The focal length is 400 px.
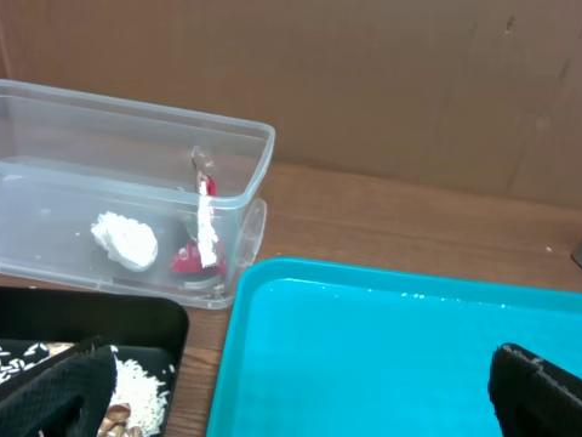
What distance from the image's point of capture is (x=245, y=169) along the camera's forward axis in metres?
0.448

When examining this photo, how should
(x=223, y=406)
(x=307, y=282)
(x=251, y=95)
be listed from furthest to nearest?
1. (x=251, y=95)
2. (x=307, y=282)
3. (x=223, y=406)

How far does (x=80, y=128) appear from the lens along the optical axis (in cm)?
44.9

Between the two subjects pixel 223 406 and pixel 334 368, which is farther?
pixel 334 368

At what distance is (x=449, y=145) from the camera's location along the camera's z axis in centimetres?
58.7

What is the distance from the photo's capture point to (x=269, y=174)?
1.886ft

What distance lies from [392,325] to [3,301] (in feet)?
0.960

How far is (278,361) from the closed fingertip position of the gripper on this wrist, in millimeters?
212

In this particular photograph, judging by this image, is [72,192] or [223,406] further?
[72,192]

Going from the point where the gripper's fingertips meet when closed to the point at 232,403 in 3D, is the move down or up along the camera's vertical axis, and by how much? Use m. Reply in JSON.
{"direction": "down", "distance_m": 0.086}

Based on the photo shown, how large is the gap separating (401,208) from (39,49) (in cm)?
55.8

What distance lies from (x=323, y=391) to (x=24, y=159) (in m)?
0.437

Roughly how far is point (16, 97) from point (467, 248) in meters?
0.543

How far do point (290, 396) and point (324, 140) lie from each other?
41.1 cm

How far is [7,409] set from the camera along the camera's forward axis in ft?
0.210

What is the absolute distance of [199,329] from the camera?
0.312m

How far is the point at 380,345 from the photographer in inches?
12.58

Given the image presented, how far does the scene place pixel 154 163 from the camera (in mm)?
462

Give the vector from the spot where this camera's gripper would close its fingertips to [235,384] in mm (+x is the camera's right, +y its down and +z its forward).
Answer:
(-40, 79, 174)

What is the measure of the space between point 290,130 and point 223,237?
0.333 m

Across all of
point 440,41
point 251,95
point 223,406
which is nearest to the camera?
point 223,406

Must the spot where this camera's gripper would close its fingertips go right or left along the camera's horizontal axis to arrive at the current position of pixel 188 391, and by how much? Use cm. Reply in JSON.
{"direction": "left", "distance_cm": 7.1}

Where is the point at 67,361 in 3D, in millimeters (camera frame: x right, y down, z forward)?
(-44, 28, 79)

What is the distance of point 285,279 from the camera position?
372 millimetres

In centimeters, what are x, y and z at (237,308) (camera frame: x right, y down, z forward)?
(-4.2, 7.1, 31.1)

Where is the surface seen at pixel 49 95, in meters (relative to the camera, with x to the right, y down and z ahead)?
(-0.260, -0.133, 0.431)
